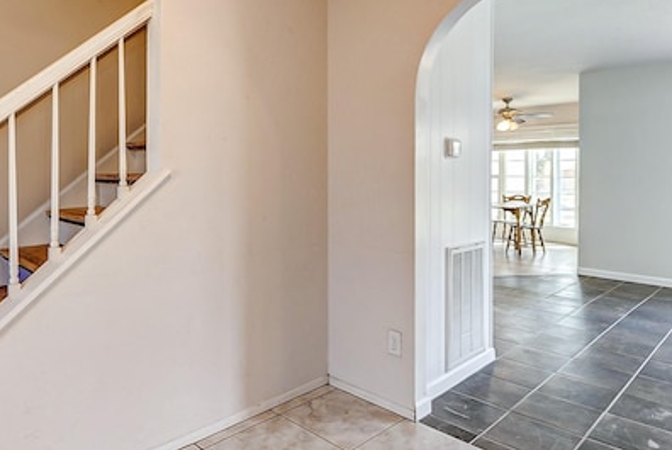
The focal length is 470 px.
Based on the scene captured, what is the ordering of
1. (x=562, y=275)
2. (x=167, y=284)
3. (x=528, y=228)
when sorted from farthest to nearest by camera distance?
(x=528, y=228) > (x=562, y=275) > (x=167, y=284)

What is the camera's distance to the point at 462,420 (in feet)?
7.91

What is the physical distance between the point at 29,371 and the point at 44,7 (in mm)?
1878

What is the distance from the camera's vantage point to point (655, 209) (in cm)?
527

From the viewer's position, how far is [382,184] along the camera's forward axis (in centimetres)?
238

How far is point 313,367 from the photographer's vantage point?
264 cm

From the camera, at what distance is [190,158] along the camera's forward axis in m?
1.98

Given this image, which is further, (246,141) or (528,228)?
(528,228)

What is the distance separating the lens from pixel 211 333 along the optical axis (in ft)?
6.99

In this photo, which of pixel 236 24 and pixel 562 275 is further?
pixel 562 275

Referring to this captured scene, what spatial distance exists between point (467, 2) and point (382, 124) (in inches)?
26.2

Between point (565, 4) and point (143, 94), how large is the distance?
2981mm

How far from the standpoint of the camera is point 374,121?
2.38m

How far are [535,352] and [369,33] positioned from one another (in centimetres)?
236

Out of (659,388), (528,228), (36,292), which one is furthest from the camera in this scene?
(528,228)

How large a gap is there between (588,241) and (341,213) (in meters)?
4.26

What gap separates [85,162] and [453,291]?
87.5 inches

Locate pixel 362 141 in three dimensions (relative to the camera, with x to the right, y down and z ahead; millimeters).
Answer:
(127, -442, 2441)

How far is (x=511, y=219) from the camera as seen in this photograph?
332 inches

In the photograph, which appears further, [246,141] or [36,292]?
[246,141]

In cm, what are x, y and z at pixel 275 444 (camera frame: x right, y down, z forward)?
(-27, 94, 212)

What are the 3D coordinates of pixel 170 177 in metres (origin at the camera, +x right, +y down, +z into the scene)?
(-0.70, -0.20, 1.91)

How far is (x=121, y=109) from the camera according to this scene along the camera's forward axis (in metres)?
1.74
